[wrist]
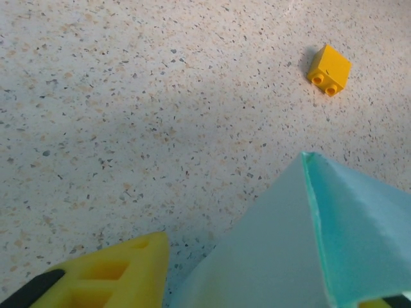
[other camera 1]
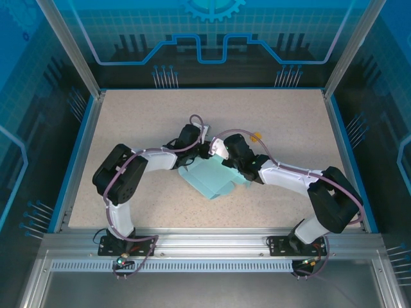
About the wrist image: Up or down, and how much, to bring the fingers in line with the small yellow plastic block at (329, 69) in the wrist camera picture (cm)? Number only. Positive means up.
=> +3.9
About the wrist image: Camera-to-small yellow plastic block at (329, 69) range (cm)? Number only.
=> 22.1
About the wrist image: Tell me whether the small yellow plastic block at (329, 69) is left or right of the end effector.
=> right
